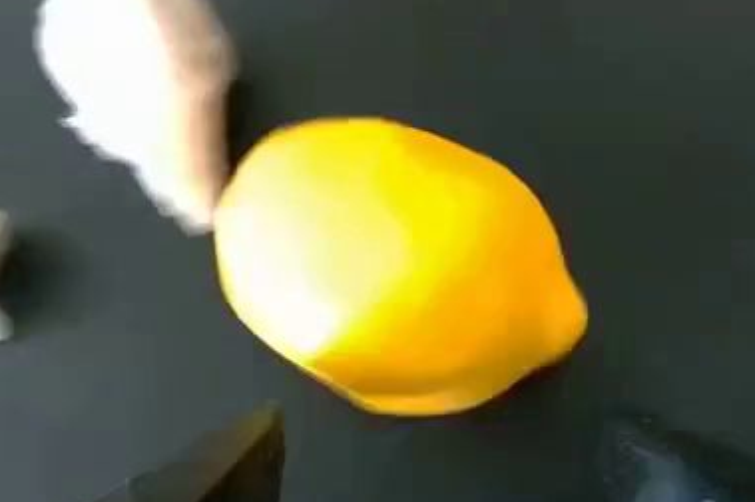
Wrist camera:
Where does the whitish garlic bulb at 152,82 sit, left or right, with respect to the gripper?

Left

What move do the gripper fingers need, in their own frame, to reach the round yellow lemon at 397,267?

Left by 0.8 centimeters, up by 2.9 centimeters, back by 0.4 centimeters

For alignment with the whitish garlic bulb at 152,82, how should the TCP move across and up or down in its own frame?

Left by 6.5 centimeters, up by 5.6 centimeters

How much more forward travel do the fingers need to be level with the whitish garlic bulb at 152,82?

6.3 centimeters

